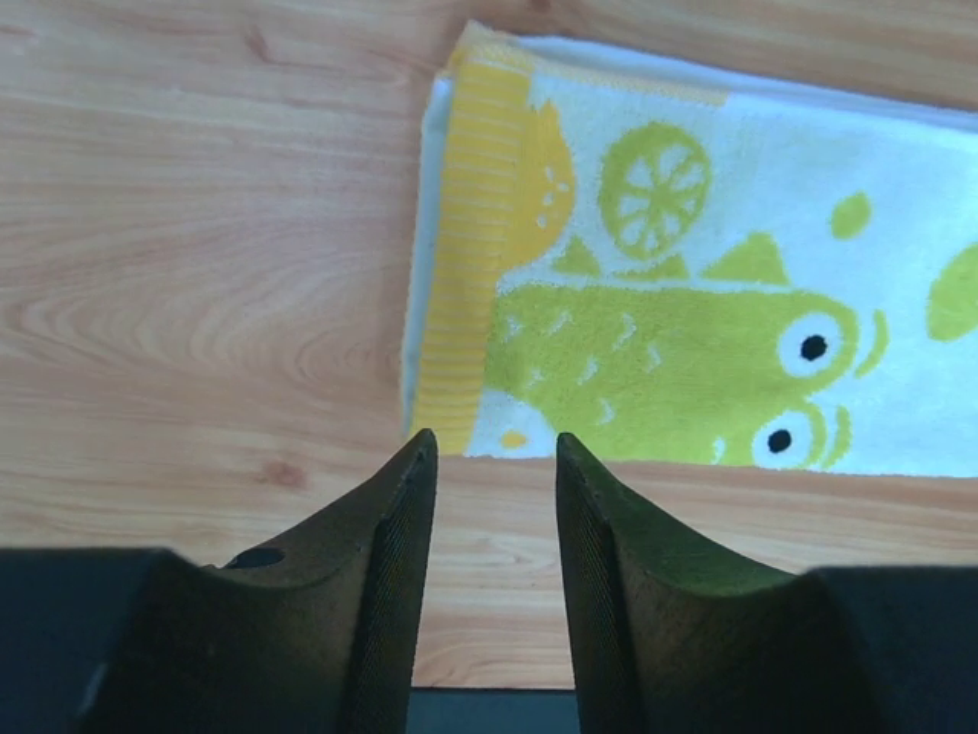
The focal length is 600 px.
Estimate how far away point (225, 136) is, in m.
0.17
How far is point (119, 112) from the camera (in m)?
0.17
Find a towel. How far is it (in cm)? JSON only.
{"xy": [680, 260], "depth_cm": 18.2}
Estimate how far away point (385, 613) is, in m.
0.08
